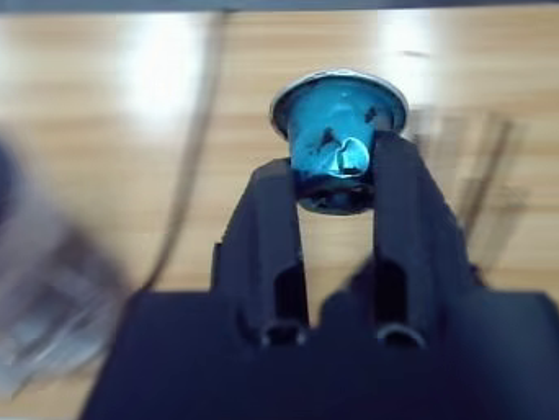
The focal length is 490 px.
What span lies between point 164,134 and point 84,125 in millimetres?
84

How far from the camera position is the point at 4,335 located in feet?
0.938

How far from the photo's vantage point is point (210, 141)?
0.468 metres

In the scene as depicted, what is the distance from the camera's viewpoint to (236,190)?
0.436 meters

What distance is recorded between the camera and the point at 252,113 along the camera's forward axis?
18.87 inches

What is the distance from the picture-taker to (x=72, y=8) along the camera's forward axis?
1856 millimetres

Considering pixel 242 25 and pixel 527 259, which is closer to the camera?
pixel 527 259

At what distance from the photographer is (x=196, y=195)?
0.439 meters

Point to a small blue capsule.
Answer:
(340, 131)

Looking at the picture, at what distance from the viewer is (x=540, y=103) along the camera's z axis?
1.449ft

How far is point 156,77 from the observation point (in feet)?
1.710

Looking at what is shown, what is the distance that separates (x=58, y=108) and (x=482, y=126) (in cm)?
42.2

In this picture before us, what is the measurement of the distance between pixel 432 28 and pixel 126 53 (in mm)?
338

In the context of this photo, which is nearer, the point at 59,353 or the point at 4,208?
the point at 4,208

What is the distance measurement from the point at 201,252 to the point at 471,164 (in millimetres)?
246

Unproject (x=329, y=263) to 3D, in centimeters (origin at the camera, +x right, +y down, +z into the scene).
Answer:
(4.0, 4.3, 38.9)

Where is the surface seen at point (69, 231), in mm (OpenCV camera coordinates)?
(-120, 12, 299)
